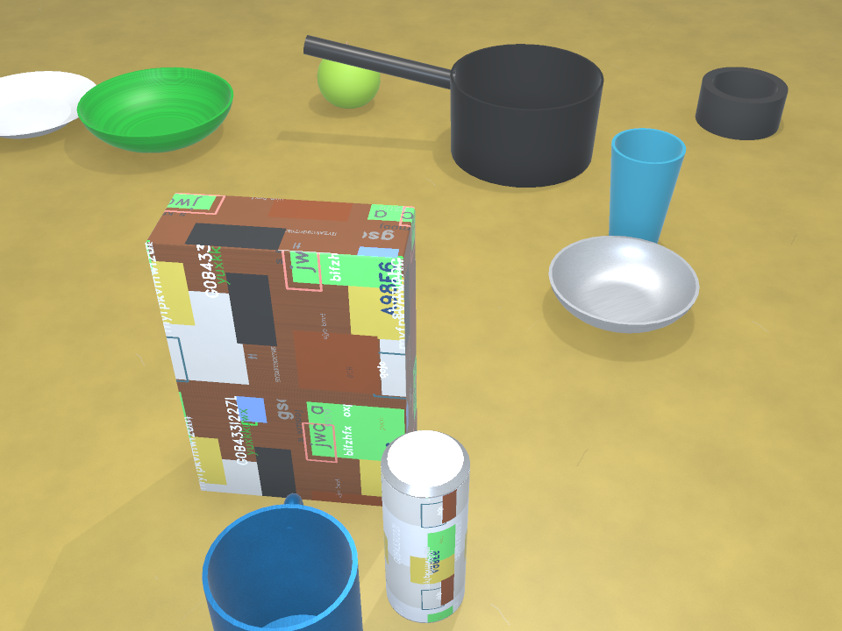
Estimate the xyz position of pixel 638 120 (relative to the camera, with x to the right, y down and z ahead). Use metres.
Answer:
(0.269, -0.241, 1.172)

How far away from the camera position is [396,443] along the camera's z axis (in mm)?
570

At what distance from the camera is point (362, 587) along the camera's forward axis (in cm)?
64.8

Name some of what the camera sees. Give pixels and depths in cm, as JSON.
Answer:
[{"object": "can", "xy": [425, 524], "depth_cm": 55.8}, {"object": "box", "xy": [289, 339], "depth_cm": 60.8}]

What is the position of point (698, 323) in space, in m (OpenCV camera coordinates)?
(0.253, 0.008, 0.866)

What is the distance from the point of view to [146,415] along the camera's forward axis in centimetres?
77.7

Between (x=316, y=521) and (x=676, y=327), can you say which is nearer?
(x=316, y=521)

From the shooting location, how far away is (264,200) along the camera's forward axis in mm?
608

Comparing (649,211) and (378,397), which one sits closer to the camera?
(378,397)

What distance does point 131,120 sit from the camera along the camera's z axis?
1164 millimetres

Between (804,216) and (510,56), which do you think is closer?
(804,216)

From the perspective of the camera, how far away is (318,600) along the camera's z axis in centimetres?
61.5

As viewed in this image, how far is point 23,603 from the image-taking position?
2.099 ft

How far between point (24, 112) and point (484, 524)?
839mm

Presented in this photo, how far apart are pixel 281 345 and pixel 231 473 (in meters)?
0.139

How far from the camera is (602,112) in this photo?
3.901ft

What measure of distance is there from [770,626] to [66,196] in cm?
81.6

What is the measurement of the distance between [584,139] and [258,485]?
55.5 cm
